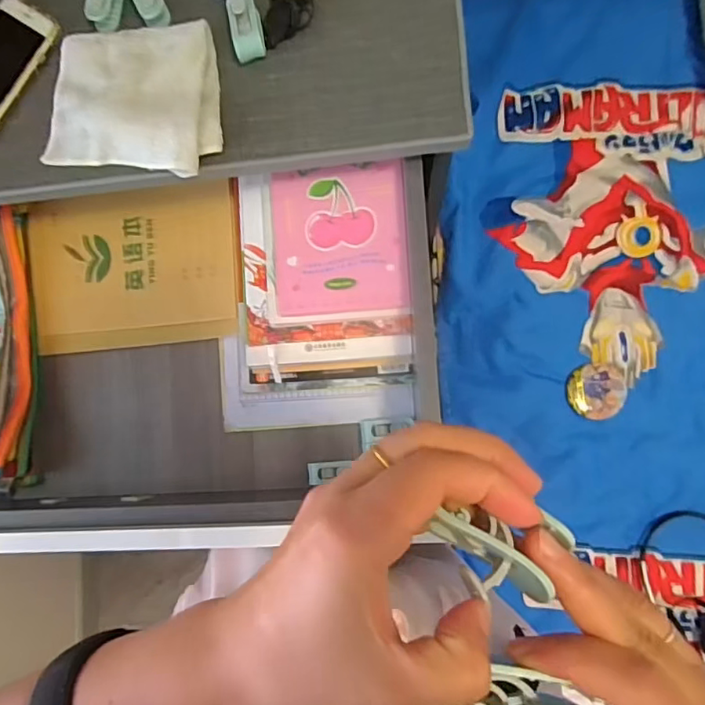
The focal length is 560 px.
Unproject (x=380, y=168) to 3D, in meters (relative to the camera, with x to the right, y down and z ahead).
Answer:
(0.025, -0.173, 0.551)

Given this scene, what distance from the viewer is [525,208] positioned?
0.76 metres

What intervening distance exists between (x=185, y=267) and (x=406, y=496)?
527mm

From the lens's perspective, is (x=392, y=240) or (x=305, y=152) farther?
(x=392, y=240)

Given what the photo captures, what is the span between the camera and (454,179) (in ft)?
2.51

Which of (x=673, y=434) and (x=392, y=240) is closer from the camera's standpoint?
(x=392, y=240)

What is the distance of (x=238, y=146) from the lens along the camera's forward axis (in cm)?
48.8

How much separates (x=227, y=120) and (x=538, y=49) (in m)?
0.51

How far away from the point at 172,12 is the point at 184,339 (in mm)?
318

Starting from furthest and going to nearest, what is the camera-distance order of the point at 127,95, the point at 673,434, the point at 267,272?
the point at 673,434
the point at 267,272
the point at 127,95

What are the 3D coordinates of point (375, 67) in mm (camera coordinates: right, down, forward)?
(17, -240, 496)

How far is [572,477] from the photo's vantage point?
72.8cm

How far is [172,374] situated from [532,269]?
0.47 metres

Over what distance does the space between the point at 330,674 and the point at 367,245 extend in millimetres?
431

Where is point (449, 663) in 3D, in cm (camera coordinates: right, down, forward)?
(2.9, 9.4, 16.7)

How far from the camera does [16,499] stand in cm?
62.8

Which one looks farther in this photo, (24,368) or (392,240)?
(24,368)

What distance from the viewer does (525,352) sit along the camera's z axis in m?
0.75

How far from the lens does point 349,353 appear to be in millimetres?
568

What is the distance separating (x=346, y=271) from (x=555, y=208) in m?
0.36

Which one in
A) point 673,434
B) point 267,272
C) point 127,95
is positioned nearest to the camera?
point 127,95

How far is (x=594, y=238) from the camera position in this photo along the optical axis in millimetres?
759

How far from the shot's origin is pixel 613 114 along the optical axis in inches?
31.21
